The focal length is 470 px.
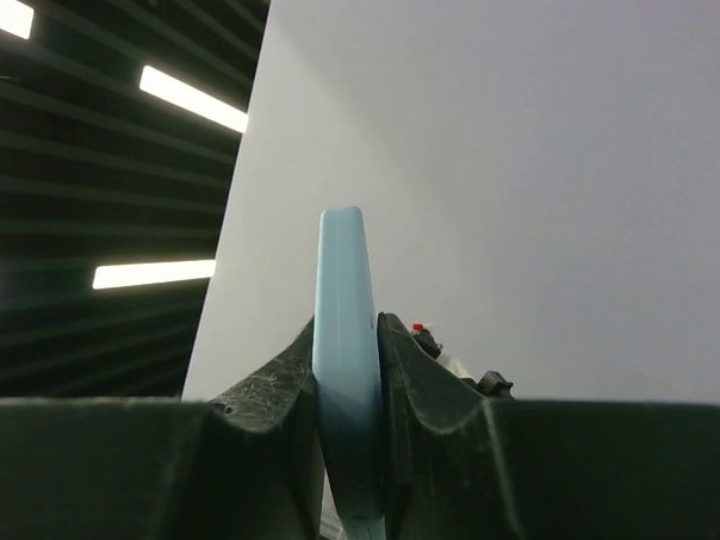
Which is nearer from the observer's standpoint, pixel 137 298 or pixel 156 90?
pixel 156 90

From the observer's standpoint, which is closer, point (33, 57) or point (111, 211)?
point (33, 57)

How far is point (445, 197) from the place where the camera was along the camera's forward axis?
727 millimetres

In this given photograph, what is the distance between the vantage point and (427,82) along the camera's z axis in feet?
2.367

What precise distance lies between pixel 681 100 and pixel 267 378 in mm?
753

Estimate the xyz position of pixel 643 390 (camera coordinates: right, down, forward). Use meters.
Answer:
(0.410, 0.174, 0.672)

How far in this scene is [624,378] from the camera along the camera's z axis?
2.225 ft

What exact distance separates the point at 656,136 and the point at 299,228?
55.2 centimetres

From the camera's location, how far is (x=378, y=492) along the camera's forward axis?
0.098 m

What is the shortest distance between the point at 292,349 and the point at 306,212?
701 millimetres

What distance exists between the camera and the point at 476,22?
69.5 cm

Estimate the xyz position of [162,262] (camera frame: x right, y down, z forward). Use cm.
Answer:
(-116.7, -4.3, 278.0)

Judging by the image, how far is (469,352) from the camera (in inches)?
29.00

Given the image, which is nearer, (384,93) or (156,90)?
(384,93)

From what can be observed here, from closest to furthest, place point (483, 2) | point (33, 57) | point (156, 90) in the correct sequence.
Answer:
point (483, 2), point (33, 57), point (156, 90)

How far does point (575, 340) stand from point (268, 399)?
0.704 m

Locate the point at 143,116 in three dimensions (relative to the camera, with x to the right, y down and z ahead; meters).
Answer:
(-1.057, -0.752, 2.275)

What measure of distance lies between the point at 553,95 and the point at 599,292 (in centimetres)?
29.5

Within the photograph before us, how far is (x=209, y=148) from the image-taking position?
2.675 metres

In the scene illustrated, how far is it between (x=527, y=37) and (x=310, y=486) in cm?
75.6

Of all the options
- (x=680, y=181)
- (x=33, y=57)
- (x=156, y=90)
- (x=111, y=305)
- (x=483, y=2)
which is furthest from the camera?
(x=111, y=305)

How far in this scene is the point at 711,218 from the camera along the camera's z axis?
630 mm

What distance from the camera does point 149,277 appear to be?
8.780 feet
